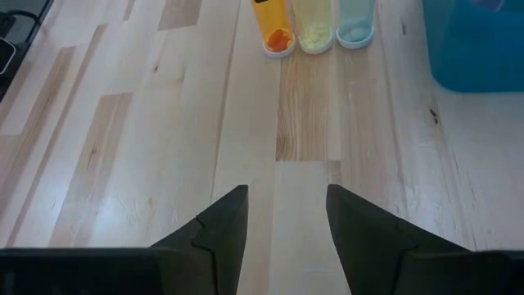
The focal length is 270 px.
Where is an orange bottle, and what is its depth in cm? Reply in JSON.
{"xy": [272, 12], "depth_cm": 18.5}
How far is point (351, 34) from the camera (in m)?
0.20
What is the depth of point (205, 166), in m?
0.20
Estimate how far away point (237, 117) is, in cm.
20.7
